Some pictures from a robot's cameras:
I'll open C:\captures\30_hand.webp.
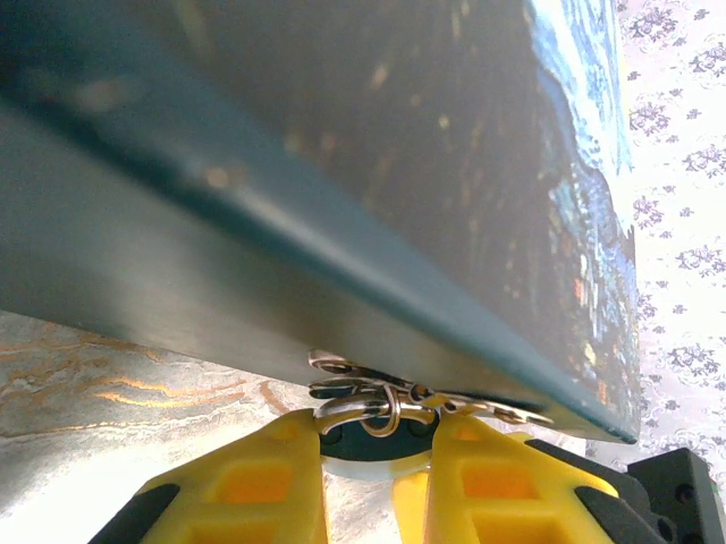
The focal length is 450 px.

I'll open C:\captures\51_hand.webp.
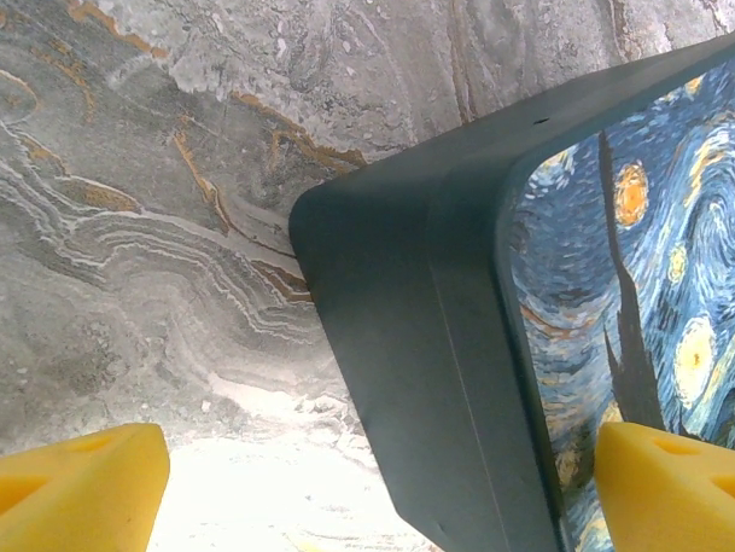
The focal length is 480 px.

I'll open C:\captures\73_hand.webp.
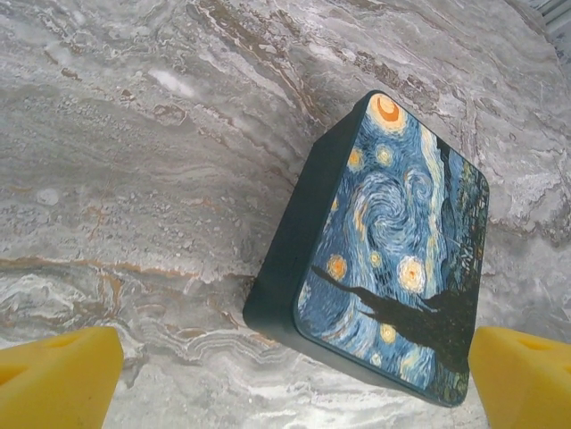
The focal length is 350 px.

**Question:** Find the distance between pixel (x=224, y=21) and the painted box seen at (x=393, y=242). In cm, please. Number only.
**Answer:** 22.7

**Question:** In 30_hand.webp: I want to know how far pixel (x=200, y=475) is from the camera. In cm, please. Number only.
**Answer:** 6.6

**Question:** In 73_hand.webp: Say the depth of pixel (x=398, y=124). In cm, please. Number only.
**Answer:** 24.0

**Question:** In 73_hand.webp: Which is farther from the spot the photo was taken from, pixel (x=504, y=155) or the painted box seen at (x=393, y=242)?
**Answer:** pixel (x=504, y=155)

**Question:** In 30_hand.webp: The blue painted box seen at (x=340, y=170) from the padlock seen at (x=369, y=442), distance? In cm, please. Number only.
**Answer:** 6.2

